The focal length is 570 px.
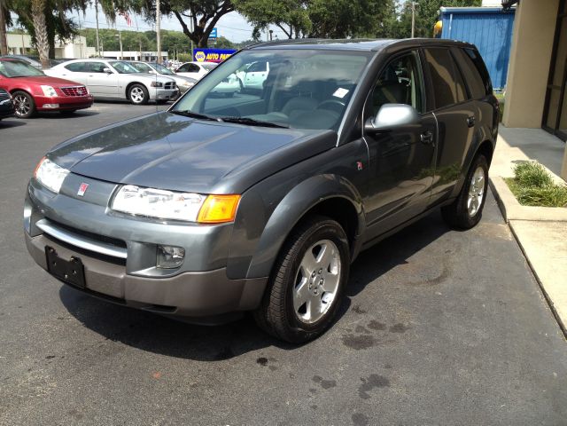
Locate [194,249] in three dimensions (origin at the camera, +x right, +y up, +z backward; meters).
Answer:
(-0.45, -0.18, -2.86)

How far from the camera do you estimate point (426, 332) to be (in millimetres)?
3738

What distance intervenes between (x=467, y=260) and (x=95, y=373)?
10.9 feet

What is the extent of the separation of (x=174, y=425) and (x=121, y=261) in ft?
2.84

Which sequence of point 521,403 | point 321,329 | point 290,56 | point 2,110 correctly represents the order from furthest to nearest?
point 2,110
point 290,56
point 321,329
point 521,403

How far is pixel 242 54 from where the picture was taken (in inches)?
190

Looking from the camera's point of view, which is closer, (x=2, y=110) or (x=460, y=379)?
(x=460, y=379)

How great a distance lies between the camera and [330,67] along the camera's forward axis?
4.19 meters

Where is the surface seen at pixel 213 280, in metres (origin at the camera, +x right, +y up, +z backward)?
(-0.36, -0.35, -2.93)

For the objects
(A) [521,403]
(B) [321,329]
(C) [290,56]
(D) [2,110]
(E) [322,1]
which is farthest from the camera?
(E) [322,1]

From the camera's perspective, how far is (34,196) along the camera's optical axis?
3.49 meters

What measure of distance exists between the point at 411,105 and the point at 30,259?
3411 millimetres

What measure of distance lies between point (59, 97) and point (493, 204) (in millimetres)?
11478

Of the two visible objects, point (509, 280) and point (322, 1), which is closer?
point (509, 280)

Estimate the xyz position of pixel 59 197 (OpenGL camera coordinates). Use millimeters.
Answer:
(-1280, 89, -3270)

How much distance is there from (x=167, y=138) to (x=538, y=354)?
105 inches

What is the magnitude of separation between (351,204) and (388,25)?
67.2 metres

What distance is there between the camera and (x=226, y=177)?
9.80 feet

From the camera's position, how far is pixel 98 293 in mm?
3129

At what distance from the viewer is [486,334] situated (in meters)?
3.73

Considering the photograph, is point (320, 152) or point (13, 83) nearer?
point (320, 152)

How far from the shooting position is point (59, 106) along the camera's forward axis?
1452cm

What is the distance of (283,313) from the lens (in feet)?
10.7
